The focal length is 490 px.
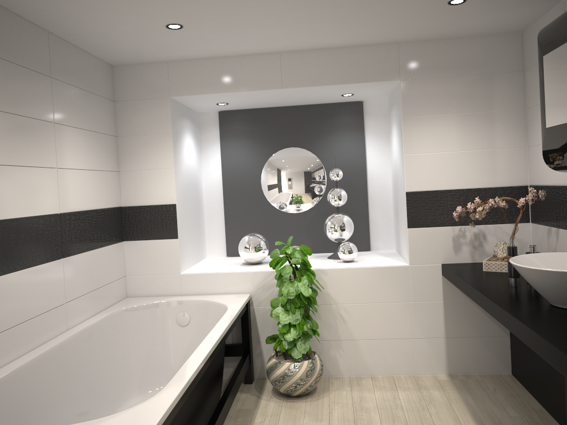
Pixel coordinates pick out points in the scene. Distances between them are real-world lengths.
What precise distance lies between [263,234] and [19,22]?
2.66m

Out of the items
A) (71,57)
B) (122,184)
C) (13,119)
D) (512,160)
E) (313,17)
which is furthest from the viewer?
(122,184)

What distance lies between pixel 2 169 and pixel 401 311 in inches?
111

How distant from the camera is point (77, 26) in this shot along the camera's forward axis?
2957 mm

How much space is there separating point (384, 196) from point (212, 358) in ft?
8.16

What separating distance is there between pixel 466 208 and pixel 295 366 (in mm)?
1699

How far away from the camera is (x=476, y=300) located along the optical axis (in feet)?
9.26

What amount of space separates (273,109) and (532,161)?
2.24 metres

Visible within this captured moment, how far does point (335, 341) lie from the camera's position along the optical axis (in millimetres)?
3791

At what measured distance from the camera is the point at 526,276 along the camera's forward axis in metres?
2.35

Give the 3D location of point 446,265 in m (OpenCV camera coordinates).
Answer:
(1.20, 0.51, 3.61)

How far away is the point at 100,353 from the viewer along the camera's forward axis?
3.22 meters

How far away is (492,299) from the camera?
8.41 feet

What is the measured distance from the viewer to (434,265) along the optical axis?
12.1 feet

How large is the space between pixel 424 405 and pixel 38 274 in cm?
255

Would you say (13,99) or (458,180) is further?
(458,180)

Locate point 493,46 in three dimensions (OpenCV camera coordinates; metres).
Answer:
(1.55, -1.10, 3.62)

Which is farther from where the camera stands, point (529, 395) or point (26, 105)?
point (529, 395)

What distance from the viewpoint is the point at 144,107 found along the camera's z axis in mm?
3885

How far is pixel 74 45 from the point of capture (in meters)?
3.32

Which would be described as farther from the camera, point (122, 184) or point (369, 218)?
point (369, 218)

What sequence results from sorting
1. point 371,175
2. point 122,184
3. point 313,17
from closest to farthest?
point 313,17, point 122,184, point 371,175

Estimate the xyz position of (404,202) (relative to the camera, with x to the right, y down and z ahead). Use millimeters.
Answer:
(935, 50, 3792)
